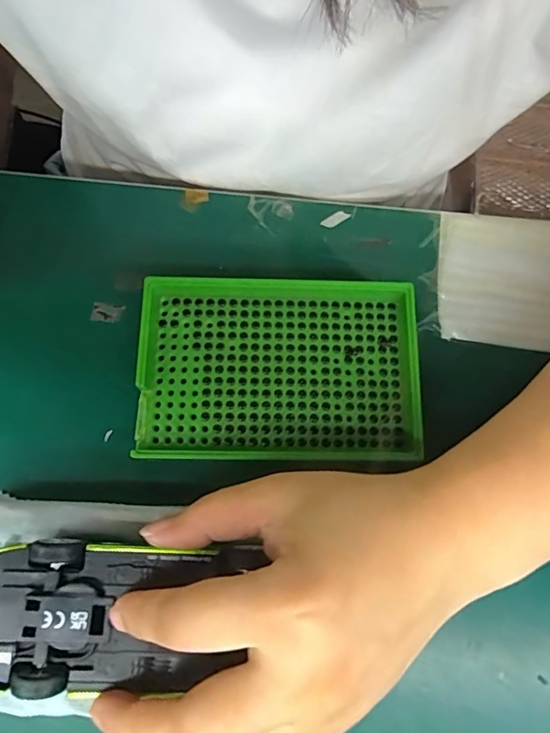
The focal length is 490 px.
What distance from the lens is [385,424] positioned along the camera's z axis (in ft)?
0.810

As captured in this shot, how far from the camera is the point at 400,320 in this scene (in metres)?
0.259

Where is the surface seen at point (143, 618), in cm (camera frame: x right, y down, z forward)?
(-4.4, 8.4, 16.4)

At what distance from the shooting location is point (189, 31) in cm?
22.0

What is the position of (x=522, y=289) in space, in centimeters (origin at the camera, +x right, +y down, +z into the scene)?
(14.2, -4.4, 28.2)

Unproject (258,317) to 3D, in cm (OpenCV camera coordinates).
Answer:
(-0.9, -2.6, 25.8)

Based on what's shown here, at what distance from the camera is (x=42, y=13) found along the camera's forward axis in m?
0.211

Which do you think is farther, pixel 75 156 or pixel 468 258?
pixel 75 156

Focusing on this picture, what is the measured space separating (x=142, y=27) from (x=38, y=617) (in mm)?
249

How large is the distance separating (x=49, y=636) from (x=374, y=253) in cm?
24.2

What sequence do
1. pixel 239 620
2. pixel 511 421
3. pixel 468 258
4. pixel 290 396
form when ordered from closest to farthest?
1. pixel 239 620
2. pixel 511 421
3. pixel 290 396
4. pixel 468 258

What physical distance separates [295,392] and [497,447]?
9.6 cm

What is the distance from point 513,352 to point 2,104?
58.8 cm

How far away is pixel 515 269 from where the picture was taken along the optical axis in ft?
0.942

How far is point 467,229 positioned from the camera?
0.963 feet

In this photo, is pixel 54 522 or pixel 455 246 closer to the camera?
pixel 54 522

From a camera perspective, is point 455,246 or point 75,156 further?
point 75,156

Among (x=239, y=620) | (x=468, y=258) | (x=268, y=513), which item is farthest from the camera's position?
(x=468, y=258)

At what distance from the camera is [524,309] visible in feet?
0.906

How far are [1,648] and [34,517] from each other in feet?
0.165

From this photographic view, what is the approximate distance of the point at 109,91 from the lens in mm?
244

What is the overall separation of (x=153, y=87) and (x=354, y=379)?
17.6 cm

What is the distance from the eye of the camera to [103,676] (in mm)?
182
